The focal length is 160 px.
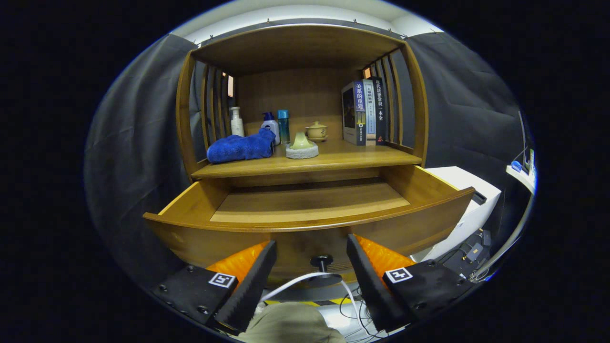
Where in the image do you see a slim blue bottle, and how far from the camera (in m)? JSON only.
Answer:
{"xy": [284, 126], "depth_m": 0.532}

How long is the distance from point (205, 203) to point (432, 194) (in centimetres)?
51.5

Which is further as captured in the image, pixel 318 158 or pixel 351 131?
pixel 351 131

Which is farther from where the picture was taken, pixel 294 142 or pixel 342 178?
pixel 342 178

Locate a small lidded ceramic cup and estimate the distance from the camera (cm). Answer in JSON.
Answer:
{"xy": [317, 130], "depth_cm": 53.6}

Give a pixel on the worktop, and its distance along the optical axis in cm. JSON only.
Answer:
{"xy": [343, 159], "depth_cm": 32.4}

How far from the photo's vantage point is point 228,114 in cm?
48.0

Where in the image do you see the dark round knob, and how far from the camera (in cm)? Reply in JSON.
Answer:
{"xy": [321, 261], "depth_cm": 14.7}

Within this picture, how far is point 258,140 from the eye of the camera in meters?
0.36

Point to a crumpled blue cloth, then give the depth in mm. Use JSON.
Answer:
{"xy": [241, 148], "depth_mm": 346}

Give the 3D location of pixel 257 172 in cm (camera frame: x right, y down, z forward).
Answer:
(-10.5, -1.2, 29.8)

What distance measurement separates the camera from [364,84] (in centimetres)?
38.1

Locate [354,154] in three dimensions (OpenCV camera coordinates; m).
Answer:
(0.109, -0.068, 0.370)

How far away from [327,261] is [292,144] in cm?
29.6

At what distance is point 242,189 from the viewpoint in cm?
47.9

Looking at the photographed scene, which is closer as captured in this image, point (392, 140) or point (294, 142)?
point (294, 142)

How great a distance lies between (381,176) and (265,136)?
394 millimetres

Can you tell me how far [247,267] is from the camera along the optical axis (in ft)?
0.29

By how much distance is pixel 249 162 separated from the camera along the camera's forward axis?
1.153 ft

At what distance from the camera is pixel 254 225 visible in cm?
13.9

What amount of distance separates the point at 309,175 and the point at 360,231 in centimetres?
35.0

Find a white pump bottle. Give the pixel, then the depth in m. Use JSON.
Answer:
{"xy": [236, 122], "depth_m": 0.496}

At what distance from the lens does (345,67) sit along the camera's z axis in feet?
1.60
